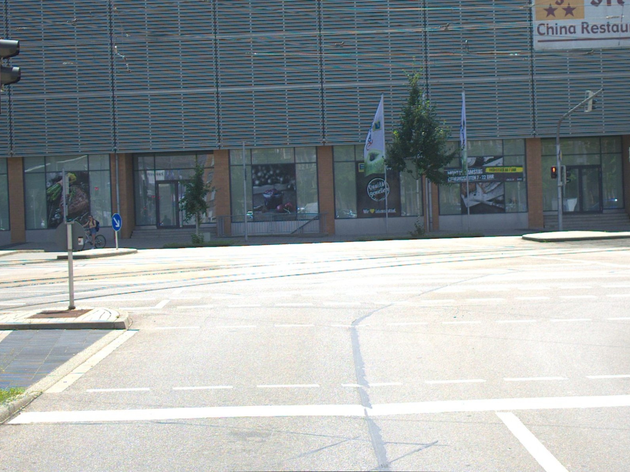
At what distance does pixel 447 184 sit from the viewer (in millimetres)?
69318

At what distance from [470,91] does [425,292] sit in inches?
1907

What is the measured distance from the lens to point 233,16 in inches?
2727

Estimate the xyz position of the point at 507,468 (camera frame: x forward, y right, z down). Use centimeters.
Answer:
(782, 112, 134)

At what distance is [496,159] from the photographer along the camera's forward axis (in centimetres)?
6920

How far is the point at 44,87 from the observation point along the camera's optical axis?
2744 inches

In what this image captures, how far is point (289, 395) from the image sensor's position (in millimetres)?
10821

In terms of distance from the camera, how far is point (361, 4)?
226 ft

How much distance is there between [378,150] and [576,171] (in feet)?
36.0

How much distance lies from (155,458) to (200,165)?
6416 centimetres

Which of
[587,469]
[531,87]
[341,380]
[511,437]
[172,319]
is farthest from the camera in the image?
[531,87]

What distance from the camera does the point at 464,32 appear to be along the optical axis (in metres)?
68.5

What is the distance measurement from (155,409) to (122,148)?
198ft

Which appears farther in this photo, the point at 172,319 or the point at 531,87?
the point at 531,87

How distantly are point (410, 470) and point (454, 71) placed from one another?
2433 inches

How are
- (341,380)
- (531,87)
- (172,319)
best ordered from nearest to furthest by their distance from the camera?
1. (341,380)
2. (172,319)
3. (531,87)

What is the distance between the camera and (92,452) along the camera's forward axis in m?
8.45

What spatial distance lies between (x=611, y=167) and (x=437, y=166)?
14217 mm

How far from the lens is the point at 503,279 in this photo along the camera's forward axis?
23.8 m

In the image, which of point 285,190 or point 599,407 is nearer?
point 599,407

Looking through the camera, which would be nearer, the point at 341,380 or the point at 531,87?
the point at 341,380

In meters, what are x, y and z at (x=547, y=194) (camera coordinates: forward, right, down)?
(69.07, 11.94, -2.14)

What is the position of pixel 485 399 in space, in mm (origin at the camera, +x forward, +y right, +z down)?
(10514, 1328, 1266)
